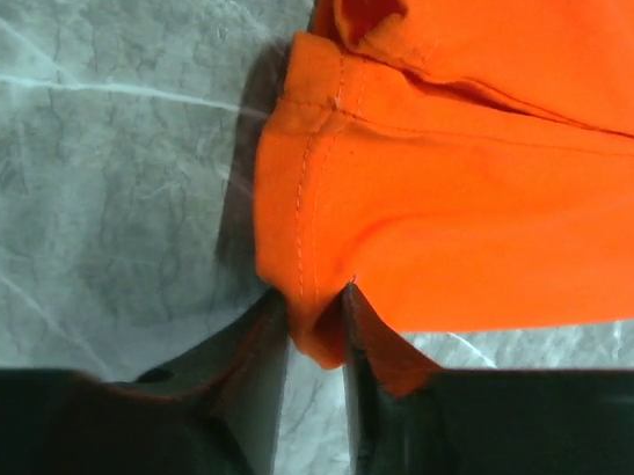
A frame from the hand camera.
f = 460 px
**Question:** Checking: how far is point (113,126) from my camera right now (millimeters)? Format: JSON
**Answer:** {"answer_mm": 112}

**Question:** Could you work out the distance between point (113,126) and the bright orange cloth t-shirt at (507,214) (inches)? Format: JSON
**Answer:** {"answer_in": 5.3}

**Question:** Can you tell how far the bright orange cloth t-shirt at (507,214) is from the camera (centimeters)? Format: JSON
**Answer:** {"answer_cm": 16.7}

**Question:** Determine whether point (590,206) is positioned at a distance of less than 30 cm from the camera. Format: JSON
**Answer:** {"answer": true}

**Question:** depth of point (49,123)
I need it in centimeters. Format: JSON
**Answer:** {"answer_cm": 10.6}

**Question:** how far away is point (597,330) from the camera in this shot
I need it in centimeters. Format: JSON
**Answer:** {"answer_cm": 25.2}

